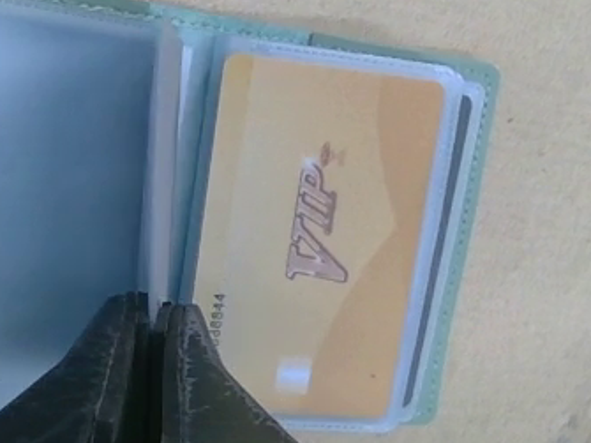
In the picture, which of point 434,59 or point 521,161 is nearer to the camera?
point 434,59

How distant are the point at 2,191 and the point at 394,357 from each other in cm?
10.5

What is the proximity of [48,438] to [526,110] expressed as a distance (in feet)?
0.622

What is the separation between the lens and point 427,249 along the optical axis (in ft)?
0.634

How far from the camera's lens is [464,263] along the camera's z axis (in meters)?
0.236

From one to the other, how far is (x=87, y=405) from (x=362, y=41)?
0.455ft

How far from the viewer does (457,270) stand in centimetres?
23.6

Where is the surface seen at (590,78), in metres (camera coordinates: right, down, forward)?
(0.089, -0.044, 0.243)

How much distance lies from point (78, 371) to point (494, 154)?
0.535 ft

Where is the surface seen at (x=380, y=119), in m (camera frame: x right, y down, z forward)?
(0.019, -0.024, 0.179)

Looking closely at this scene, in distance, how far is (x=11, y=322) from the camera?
0.161m

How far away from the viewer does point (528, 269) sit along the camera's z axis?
250mm

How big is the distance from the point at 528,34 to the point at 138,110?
0.416ft

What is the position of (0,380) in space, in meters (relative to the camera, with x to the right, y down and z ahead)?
(-0.066, 0.036, 0.165)

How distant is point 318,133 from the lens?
0.175 m

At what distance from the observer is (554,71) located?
23.5 cm

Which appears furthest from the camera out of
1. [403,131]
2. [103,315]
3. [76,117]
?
[403,131]

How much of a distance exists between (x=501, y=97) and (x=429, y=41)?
0.102 ft

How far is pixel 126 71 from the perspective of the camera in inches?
5.98

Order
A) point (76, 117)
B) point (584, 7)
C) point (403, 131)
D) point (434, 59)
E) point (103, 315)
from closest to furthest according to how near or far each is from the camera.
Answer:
point (103, 315) → point (76, 117) → point (403, 131) → point (434, 59) → point (584, 7)

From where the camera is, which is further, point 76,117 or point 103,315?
point 76,117

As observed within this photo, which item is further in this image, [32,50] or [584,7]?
[584,7]

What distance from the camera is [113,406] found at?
8.9 centimetres
